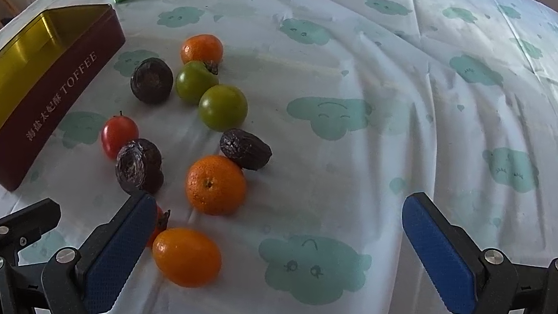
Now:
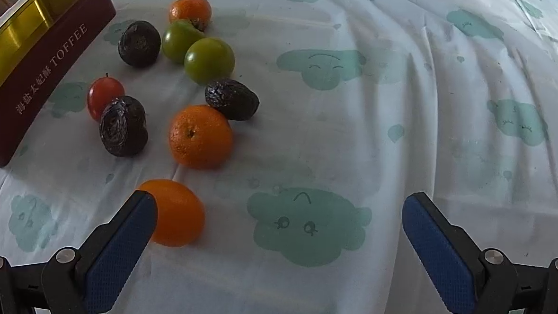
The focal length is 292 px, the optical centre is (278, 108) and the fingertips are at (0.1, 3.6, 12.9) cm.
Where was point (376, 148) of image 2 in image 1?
[378, 199]
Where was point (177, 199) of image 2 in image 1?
[194, 244]
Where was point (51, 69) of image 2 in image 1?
[61, 97]
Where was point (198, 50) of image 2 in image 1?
[212, 97]
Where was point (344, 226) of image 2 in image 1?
[347, 270]
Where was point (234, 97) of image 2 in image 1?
[250, 150]
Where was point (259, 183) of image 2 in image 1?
[270, 229]
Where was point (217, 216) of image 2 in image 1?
[232, 259]
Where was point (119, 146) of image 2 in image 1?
[136, 188]
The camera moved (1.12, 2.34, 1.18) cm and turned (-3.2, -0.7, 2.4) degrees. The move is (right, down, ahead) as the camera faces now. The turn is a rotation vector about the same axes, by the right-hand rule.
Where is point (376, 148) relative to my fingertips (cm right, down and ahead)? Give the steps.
Match in image 1: (378, 199)
Lens distortion: too large to triangulate
Depth: about 17.1 cm
Right of the camera: about 6.0 cm
Down from the camera: about 2.5 cm
From the fingertips = (right, down, depth) - fingertips = (6.0, 2.5, 17.1) - (0.1, 3.6, 12.9) = (5.9, -1.1, 4.2) cm
Would closing now pinch that exact spot? no
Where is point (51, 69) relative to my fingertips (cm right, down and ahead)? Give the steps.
Match in image 1: (61, 97)
Lens distortion: too large to triangulate
Depth: about 22.4 cm
Right of the camera: about -22.7 cm
Down from the camera: about -3.8 cm
From the fingertips = (right, down, depth) - fingertips = (-22.7, -3.8, 22.4) - (0.1, 3.6, 12.9) = (-22.8, -7.4, 9.5) cm
Would closing now pinch that exact spot? no
